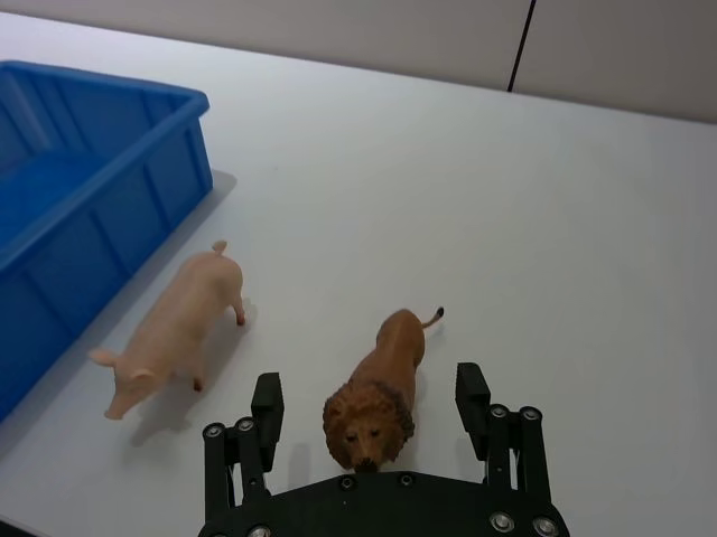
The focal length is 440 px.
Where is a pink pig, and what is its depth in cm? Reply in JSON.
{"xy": [165, 344], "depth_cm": 19.5}
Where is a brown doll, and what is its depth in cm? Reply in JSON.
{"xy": [366, 414], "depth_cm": 15.8}
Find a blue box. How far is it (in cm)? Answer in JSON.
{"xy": [87, 213], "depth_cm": 22.8}
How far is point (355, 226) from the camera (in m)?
0.322
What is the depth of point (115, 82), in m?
0.315
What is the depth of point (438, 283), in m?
0.286
